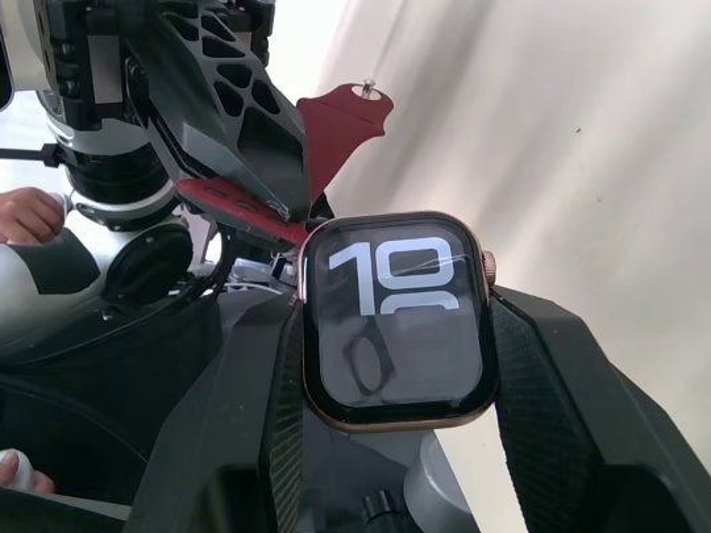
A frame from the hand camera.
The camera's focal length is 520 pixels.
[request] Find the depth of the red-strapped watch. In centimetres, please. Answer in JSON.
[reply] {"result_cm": null}
[request] How much greater is the camera distance to the point at column 423, row 517 than to the watch at column 398, row 320 in centimetres? Answer in JSON.
[reply] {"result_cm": 25.7}
